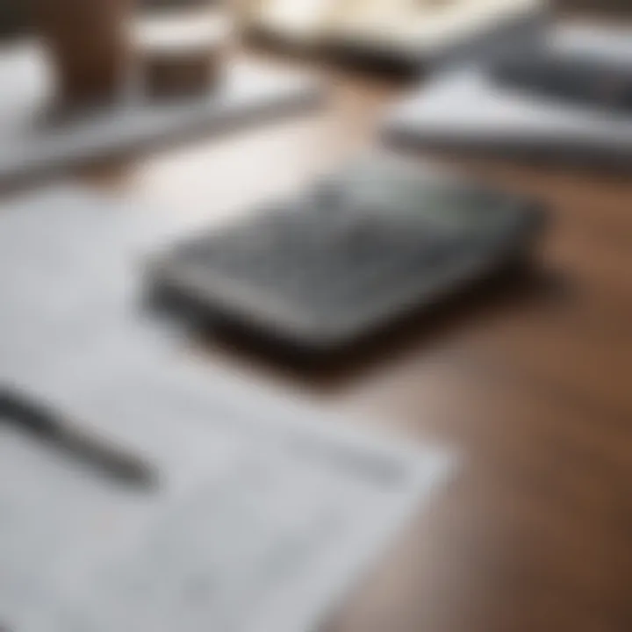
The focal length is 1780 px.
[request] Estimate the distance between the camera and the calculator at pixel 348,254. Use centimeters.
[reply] 70.0 cm
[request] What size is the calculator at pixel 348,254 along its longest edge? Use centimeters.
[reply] 15.5 cm
